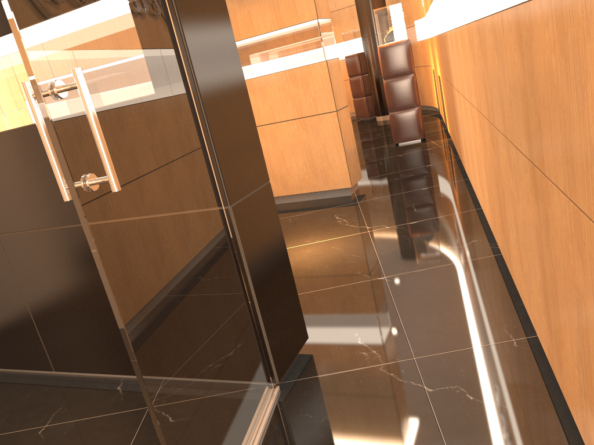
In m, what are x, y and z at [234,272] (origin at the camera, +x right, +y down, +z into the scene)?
(-0.27, 0.21, 2.19)

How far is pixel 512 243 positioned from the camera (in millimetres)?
2556

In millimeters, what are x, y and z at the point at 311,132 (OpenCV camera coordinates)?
(159, -962, 5524)

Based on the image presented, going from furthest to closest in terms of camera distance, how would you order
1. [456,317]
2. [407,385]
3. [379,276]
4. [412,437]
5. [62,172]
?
1. [379,276]
2. [456,317]
3. [407,385]
4. [412,437]
5. [62,172]

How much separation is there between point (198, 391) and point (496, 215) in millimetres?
2098

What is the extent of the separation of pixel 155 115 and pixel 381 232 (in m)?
2.84

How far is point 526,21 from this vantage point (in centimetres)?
152

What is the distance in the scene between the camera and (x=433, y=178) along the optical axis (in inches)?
219

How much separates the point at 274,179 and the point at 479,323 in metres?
3.63

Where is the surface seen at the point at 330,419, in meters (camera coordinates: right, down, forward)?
(0.14, 0.83, 2.17)

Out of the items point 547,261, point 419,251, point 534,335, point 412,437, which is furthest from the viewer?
point 419,251

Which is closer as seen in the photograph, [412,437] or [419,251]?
[412,437]

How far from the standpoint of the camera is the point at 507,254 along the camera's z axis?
2809 mm

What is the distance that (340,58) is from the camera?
13.0 m

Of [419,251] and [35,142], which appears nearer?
[35,142]

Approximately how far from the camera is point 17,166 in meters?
2.58

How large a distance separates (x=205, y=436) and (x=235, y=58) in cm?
158

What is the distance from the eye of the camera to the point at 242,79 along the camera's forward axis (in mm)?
2364

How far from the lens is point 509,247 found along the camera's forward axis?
2.69 metres

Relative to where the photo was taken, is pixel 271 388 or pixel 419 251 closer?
pixel 271 388

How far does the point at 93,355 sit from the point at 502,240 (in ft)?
7.87

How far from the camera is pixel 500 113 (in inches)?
90.3

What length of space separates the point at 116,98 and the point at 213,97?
2.14 feet
